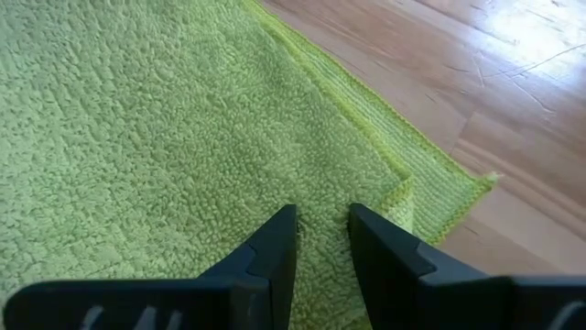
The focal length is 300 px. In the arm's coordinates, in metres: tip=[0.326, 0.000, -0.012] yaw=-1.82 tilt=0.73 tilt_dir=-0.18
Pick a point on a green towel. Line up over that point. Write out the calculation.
Green towel: at (186, 120)
Where the gripper would land: (325, 217)
Error right in the picture ~ -0.059 m
Error up in the picture ~ 0.042 m
Picture right, in the arm's axes = (cos(yaw), sin(yaw)) = (cos(-1.82), sin(-1.82)) = (-0.247, -0.969)
Picture up, in the arm's axes = (-sin(yaw), cos(yaw)) = (0.969, -0.247)
Move = error right * picture right + error up * picture up = -0.059 * (-0.247, -0.969) + 0.042 * (0.969, -0.247) = (0.055, 0.047) m
Target = tip + move = (0.326, 0.000) + (0.055, 0.047) = (0.381, 0.047) m
Length of the move = sqrt(0.055**2 + 0.047**2) = 0.072 m
Lined up already (within 0.02 m)? 0.072 >= 0.02, so no
